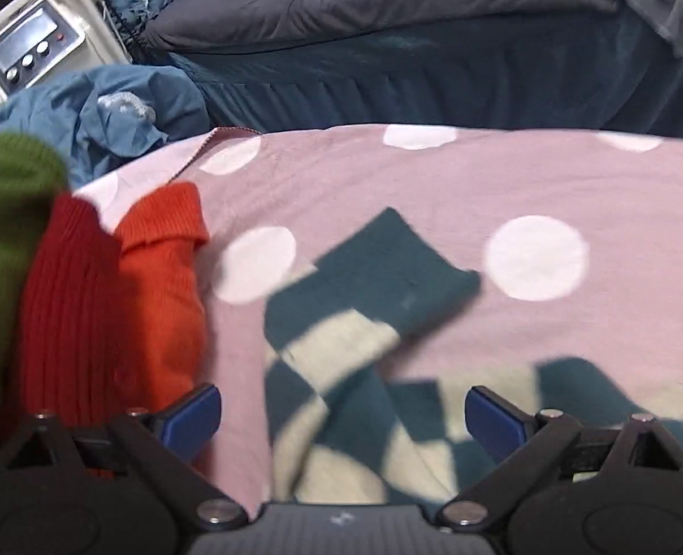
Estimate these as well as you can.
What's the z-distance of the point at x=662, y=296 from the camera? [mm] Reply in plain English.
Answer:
The point at x=662, y=296 lies at roughly 206 millimeters from the camera.
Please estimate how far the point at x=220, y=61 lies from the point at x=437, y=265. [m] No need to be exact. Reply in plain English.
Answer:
The real-world distance between the point at x=220, y=61 and the point at x=437, y=265 is approximately 0.99 meters.
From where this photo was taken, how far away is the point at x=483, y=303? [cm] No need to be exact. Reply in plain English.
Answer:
Looking through the camera, the point at x=483, y=303 is about 24 centimeters away.
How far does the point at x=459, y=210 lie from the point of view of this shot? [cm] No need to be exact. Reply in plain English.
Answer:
The point at x=459, y=210 is at a depth of 28 centimeters.
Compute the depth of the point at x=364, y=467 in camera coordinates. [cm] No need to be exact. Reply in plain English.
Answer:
The point at x=364, y=467 has a depth from the camera of 20 centimeters.
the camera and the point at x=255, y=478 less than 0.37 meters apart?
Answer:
yes
